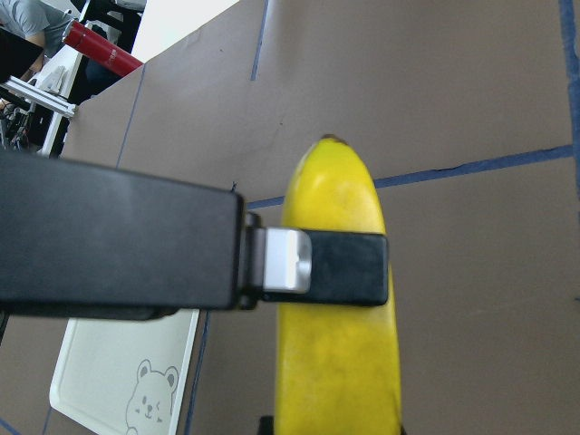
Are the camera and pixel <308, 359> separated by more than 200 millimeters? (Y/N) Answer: N
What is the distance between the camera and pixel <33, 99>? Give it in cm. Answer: approximately 111.9 centimeters
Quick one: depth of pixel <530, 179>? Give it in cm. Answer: approximately 32.2 centimeters
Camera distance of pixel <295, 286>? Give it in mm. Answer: approximately 110 millimeters
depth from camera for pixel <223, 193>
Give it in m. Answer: approximately 0.098 meters
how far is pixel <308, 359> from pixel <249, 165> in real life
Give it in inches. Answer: approximately 18.3 inches
